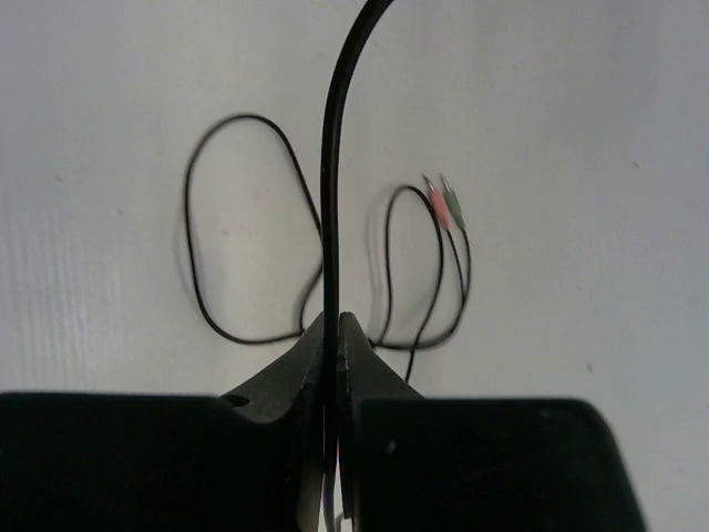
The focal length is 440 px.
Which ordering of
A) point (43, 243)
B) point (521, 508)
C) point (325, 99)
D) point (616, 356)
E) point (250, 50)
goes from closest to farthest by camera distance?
point (521, 508), point (43, 243), point (250, 50), point (325, 99), point (616, 356)

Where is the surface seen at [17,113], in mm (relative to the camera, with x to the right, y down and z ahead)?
(-197, -93, 250)

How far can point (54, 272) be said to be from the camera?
0.263m

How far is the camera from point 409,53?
33.5 centimetres

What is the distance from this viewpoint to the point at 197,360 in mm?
296

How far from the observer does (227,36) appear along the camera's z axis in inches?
11.30

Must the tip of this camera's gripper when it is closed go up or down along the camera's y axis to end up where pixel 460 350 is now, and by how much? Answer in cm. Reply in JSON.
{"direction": "down", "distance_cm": 5.1}

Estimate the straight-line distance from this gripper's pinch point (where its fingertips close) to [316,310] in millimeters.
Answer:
176

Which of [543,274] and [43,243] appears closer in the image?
[43,243]

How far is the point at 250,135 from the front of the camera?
0.976ft

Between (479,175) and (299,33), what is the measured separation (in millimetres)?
179

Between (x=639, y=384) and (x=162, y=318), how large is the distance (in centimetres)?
47.3

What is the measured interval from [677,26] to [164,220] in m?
0.524

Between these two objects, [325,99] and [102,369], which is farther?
[325,99]

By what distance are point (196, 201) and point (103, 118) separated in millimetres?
73

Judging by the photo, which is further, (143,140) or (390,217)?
(390,217)

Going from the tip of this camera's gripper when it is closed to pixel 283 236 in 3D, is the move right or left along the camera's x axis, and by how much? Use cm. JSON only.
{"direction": "left", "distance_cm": 4.5}

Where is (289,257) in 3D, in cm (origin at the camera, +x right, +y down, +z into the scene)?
(-4.7, -1.1, 31.4)

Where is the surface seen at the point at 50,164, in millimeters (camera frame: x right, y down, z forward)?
(-183, -65, 258)

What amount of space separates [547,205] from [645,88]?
17.0cm

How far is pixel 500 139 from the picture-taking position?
0.370m

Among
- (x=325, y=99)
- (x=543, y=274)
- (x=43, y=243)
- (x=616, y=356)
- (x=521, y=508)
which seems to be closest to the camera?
(x=521, y=508)

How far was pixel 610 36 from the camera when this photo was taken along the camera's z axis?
0.406 meters

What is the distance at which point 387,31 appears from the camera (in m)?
0.326

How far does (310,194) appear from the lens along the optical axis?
12.43 inches

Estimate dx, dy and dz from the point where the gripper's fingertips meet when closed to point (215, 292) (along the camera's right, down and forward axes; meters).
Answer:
(-0.089, -0.003, 0.148)

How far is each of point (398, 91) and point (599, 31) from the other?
22.4 centimetres
